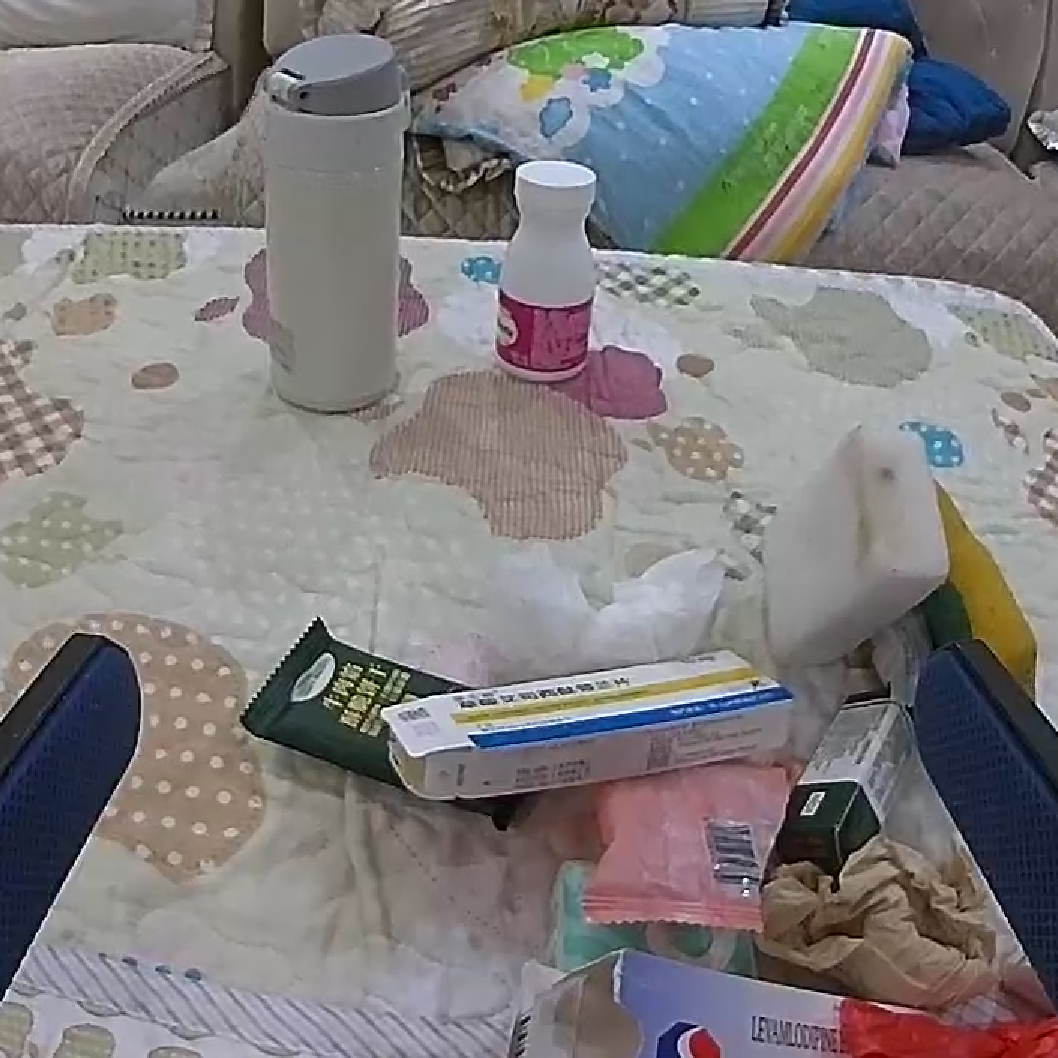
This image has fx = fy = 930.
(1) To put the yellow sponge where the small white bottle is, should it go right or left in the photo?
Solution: left
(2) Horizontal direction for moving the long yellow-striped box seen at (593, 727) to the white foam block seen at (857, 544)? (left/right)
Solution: right
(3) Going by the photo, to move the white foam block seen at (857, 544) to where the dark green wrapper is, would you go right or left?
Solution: left
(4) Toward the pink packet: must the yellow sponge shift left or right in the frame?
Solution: left
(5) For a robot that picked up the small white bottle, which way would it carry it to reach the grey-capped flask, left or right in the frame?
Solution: left
